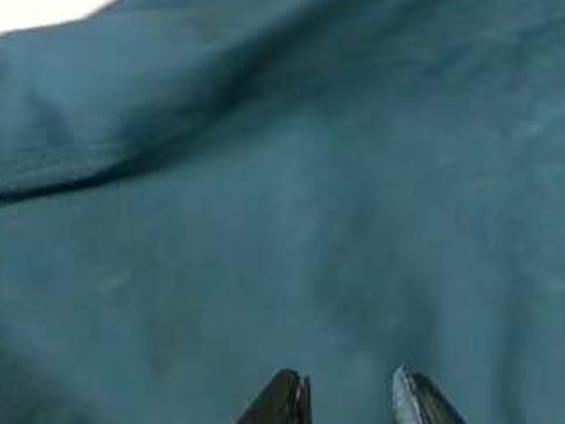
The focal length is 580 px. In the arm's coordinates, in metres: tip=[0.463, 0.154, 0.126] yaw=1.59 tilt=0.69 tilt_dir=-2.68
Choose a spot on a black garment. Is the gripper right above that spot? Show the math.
Black garment: pixel (385, 151)
Going straight down, the gripper lands at: (469, 340)
Error right in the image ≈ -0.033 m
Error up in the image ≈ 0.077 m
Image right, in the arm's axes = (cos(yaw), sin(yaw)) = (cos(1.59), sin(1.59)) = (-0.019, 1.000)
Image up, in the arm's axes = (-sin(yaw), cos(yaw)) = (-1.000, -0.019)
Move = error right × image right + error up × image up = -0.033 × (-0.019, 1.000) + 0.077 × (-1.000, -0.019) = (-0.076, -0.034) m
Goal = tip + move = (0.463, 0.154) + (-0.076, -0.034) = (0.387, 0.120) m
Distance to move = √((-0.076)² + (-0.034)²) = 0.083 m
Lined up (within 0.02 m)? 0.083 ≥ 0.02, so no
